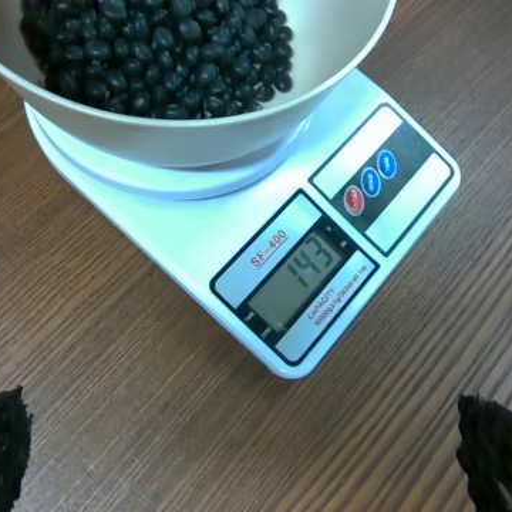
The left/right gap between the gripper fingers and the crisp scale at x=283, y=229 measures 14 millimetres right.
The left/right gap between the gripper fingers and the display at x=312, y=263 measures 28 millimetres right.
The left/right gap between the gripper fingers and the bowl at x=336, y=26 measures 37 millimetres right.
Along the tool axis, the bowl sits beyond the tool tip by 159 millimetres.
From the look of it, the display at x=312, y=263 is 223 millimetres from the camera.
